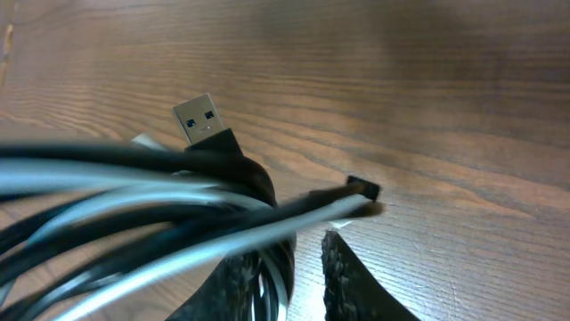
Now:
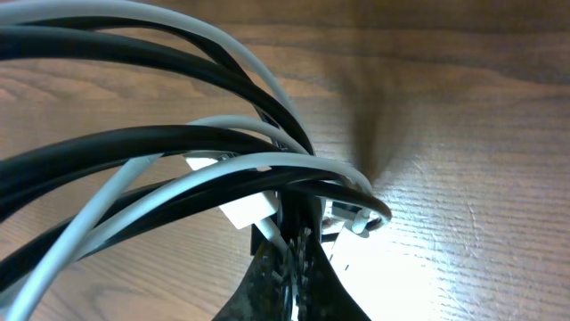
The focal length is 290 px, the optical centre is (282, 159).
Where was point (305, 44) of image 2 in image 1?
[348, 149]
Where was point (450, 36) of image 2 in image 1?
[445, 164]
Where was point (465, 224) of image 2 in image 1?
[448, 297]
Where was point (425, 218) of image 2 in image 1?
[420, 287]
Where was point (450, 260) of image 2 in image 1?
out of view
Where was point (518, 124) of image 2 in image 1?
[487, 230]
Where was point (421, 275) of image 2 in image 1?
out of view
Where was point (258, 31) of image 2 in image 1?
[318, 134]
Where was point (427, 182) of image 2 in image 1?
[423, 260]
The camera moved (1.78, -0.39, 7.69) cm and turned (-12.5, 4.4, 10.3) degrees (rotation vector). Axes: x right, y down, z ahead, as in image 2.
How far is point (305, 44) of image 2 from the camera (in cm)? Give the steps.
Match in image 1: (348, 149)
Lens distortion: small
Corrected for the turn = (348, 149) rotated by (12.5, -4.4, -10.3) degrees = (318, 75)
Disparity in y = 75 - 44 = 31 px
Pixels from centre = 75 - 159 = -84 px
Depth = (focal length · move down - pixels from centre · move ahead) / disparity = (290 · (-0.39) - (-84) · 7.69) / 31 = (-113.1 - (-645.96)) / 31 = 532.86 / 31 = 17.2 cm
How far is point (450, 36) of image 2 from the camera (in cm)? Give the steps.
Match in image 1: (445, 164)
Lens distortion: small
Corrected for the turn = (445, 164) rotated by (12.5, -4.4, -10.3) degrees = (414, 74)
Disparity in y = 74 - 36 = 38 px
Pixels from centre = 74 - 159 = -85 px
Depth = (focal length · move down - pixels from centre · move ahead) / disparity = (290 · (-0.39) - (-85) · 7.69) / 38 = (-113.1 - (-653.65)) / 38 = 540.55 / 38 = 14.2 cm
